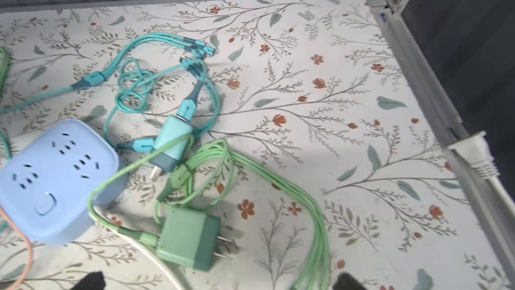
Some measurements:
Cutting away the image from the top down, is the green plug at pixel x=190, y=237 gone before the light blue socket at pixel x=57, y=181? Answer in JSON.
=> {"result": "no"}
Suppose the light blue socket at pixel x=57, y=181 is pushed on its right side, camera view. Does it slide toward the green plug at pixel x=190, y=237? Answer in JSON.
=> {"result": "no"}
Trimming the picture strip by strip from its bottom, does the light blue socket at pixel x=57, y=181 survive longer than the green plug at pixel x=190, y=237? Answer in JSON.
=> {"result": "yes"}
If the arm picks up the green plug at pixel x=190, y=237 and sets it down on the light blue socket at pixel x=57, y=181, is its sideways motion in the image rightward? Answer in JSON.
=> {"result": "no"}
